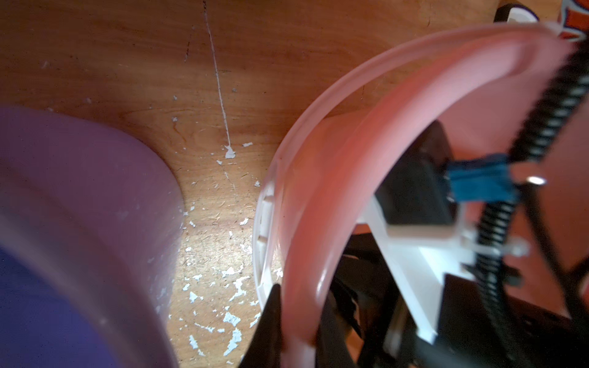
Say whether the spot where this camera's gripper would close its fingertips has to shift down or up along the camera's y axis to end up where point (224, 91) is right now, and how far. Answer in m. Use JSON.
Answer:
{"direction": "up", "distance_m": 0.132}

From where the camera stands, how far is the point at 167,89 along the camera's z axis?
189mm

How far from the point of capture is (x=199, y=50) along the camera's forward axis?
191mm

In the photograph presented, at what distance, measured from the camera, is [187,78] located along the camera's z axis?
0.192 metres

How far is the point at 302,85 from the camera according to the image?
0.231 metres

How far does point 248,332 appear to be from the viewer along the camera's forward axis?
0.274 meters

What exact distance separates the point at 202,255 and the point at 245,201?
0.074m

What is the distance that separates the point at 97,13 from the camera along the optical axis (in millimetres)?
163

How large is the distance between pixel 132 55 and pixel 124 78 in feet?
0.064

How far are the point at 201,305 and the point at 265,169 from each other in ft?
0.557

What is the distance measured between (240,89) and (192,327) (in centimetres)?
26.2

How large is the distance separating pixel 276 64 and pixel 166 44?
0.327 feet

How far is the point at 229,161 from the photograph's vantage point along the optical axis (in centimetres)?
22.1

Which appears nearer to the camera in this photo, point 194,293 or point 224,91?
point 224,91

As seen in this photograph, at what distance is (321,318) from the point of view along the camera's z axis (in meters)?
0.063

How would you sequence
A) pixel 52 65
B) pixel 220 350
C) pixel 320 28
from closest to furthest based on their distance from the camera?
pixel 52 65
pixel 320 28
pixel 220 350

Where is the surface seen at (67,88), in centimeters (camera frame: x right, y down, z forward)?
(-18.5, -6.8, 16.6)

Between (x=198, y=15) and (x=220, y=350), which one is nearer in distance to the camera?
(x=198, y=15)

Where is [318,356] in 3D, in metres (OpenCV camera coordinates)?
(0.006, 0.049, 0.061)

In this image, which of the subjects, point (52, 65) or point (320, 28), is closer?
point (52, 65)

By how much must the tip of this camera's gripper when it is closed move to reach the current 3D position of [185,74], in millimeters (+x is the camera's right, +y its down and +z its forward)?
(-104, -141, 96)

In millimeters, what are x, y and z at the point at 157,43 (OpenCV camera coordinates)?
(-122, -111, 179)

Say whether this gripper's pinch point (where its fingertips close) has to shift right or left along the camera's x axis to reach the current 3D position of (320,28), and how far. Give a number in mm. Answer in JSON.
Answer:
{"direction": "right", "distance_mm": 26}

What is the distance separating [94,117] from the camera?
0.175 m

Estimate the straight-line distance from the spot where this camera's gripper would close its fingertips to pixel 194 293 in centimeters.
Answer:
19.8

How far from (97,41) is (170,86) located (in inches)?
2.23

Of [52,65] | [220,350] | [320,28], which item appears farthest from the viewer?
[220,350]
